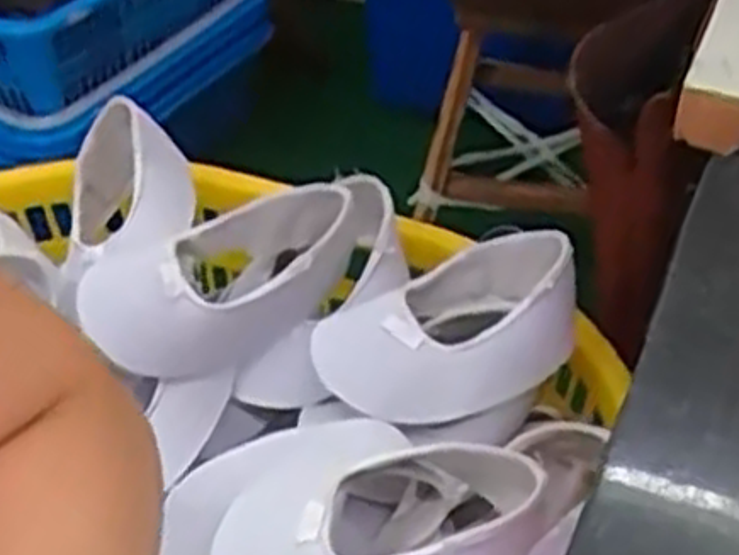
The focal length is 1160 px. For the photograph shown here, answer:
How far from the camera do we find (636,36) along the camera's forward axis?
754 millimetres

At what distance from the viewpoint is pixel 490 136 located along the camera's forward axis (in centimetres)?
168.1

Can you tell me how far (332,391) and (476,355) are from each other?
0.093 metres

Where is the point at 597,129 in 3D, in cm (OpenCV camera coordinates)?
(14.5, -9.4, 73.1)

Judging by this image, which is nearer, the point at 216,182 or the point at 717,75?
the point at 717,75

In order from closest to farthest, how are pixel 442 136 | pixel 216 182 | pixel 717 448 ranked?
pixel 717 448, pixel 216 182, pixel 442 136

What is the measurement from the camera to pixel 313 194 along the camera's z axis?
0.783m

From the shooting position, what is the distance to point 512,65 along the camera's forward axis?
1742mm

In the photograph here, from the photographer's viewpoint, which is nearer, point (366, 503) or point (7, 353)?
point (7, 353)

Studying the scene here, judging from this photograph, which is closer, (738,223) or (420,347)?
(738,223)

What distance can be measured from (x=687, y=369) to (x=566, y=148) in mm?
1142

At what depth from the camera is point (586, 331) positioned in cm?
75.5

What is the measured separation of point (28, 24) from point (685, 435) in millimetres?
1228

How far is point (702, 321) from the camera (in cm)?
48.7

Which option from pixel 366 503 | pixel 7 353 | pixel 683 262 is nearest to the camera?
pixel 7 353

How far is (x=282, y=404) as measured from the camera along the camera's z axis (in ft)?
2.535

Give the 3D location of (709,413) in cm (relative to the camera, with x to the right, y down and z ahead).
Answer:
(13.4, 5.4, 44.6)

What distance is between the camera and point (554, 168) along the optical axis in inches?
61.54

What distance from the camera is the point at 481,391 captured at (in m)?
0.703

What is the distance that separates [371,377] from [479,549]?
0.578 ft

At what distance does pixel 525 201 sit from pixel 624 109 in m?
0.644

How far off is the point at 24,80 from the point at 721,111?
3.572 feet

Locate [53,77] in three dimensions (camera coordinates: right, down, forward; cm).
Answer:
(-39.2, -24.9, 148.7)
